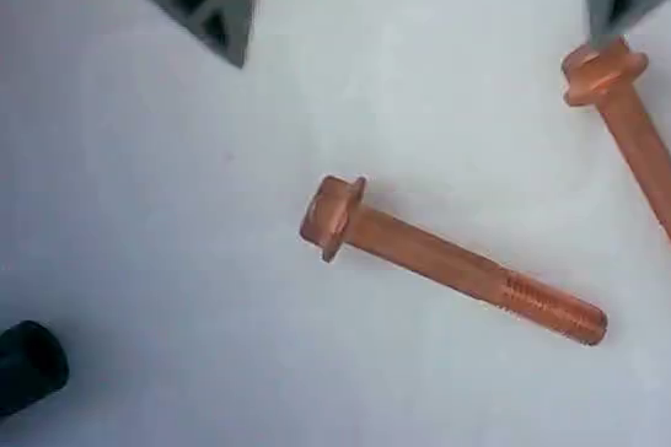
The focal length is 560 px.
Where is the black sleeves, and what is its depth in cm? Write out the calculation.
Position in the image: (25, 366)
Opposite edges: (35, 322), (35, 403)
Size in the image = 403 - 322 = 81 px
Physical size ≈ 3.4 cm
Distance from the camera = focal length · physical size / size in the image = 560 · 3.4 / 81 = 23.5 cm
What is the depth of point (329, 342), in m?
0.26
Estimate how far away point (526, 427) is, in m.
0.25
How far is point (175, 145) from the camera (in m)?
0.27
